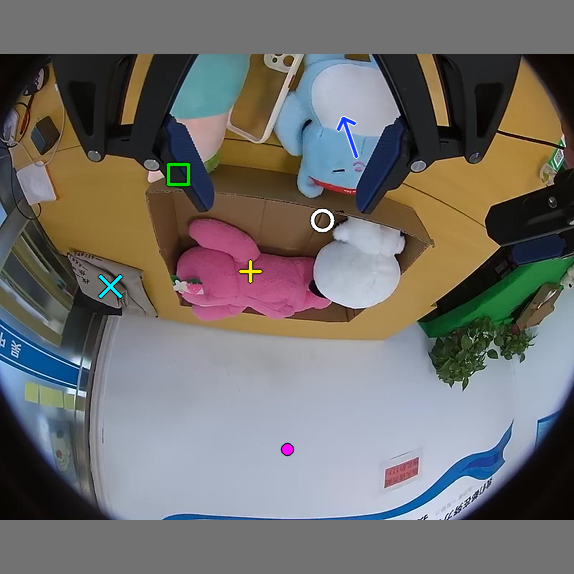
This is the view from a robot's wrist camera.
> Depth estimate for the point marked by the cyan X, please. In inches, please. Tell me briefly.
Depth: 20 in.
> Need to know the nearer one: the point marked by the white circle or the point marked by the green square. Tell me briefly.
The point marked by the green square is closer.
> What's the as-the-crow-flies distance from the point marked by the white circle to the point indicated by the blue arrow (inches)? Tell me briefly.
Approximately 9 in.
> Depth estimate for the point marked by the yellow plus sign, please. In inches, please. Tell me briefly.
16 in from the camera.
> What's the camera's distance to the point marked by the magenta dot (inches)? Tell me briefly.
It's roughly 26 in from the lens.
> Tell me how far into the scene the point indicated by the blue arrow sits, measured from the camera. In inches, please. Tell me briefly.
Around 7 in.
